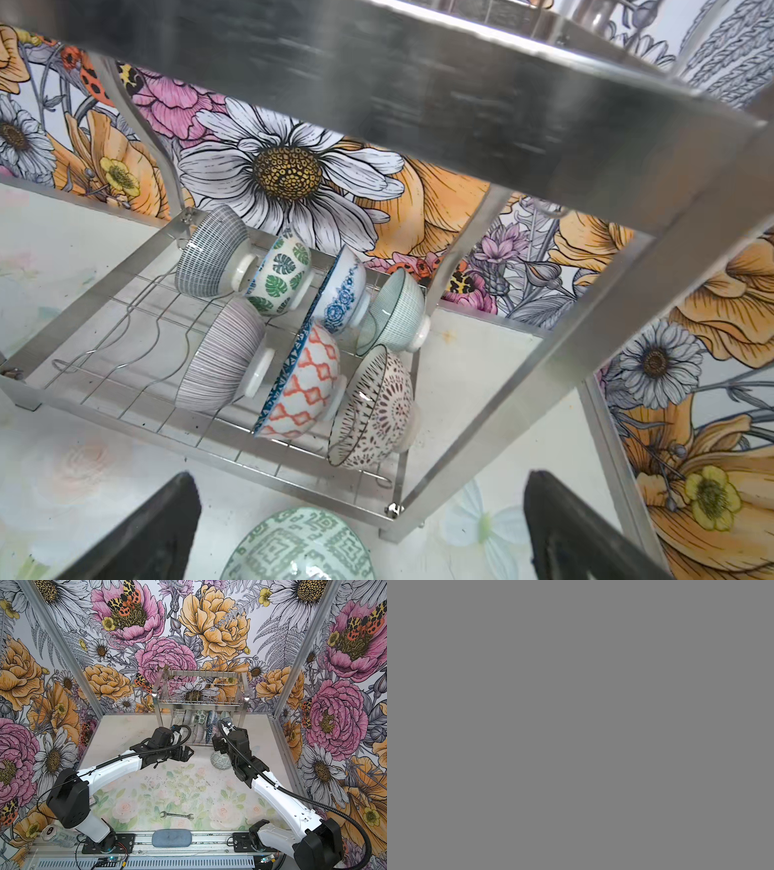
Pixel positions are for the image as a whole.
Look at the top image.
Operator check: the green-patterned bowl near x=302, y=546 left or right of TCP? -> The green-patterned bowl near x=302, y=546? left.
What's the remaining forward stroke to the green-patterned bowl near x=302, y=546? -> About 11 cm along the axis.
